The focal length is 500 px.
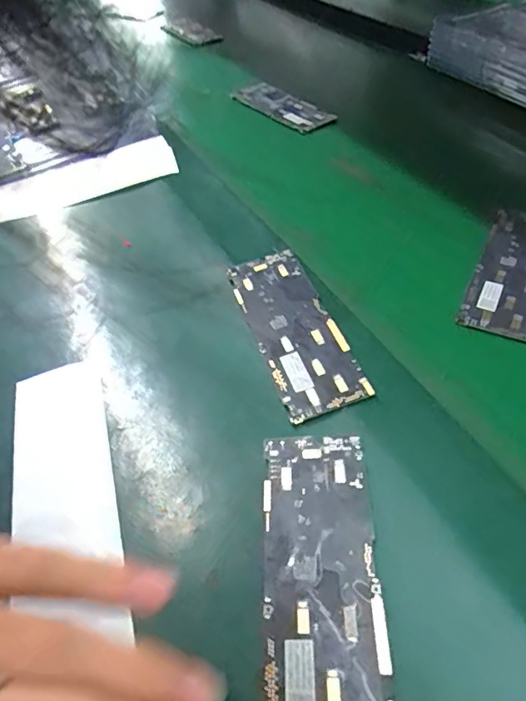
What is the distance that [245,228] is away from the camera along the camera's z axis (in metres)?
0.359

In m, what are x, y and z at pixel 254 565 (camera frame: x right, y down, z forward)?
(-0.004, 0.087, 0.205)

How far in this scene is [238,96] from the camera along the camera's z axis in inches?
20.21

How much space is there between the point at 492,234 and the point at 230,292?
0.596 ft

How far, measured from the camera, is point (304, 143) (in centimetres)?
46.0

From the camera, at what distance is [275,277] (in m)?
0.316

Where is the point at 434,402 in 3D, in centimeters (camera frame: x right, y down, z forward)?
(8.3, 2.5, 24.6)

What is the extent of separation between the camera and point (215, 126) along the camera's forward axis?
492 mm

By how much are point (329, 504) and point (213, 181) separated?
28.8 centimetres

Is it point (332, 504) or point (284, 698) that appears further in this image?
point (332, 504)

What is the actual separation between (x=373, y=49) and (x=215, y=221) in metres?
0.420

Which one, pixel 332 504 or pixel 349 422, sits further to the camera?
pixel 349 422

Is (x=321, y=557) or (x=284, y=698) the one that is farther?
(x=321, y=557)

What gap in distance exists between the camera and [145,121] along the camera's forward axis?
48.9 centimetres

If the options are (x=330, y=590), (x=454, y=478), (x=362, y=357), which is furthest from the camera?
(x=362, y=357)

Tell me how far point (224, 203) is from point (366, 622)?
0.296 metres

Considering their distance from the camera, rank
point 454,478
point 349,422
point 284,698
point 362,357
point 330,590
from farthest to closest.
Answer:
point 362,357 > point 349,422 > point 454,478 > point 330,590 > point 284,698

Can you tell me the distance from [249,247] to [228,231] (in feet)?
0.090

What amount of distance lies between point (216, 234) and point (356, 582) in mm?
249

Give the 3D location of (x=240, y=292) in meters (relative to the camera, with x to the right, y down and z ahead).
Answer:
(-0.014, -0.036, 0.313)

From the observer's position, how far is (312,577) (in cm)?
19.9

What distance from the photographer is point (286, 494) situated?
0.222 meters

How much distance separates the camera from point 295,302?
0.298 m
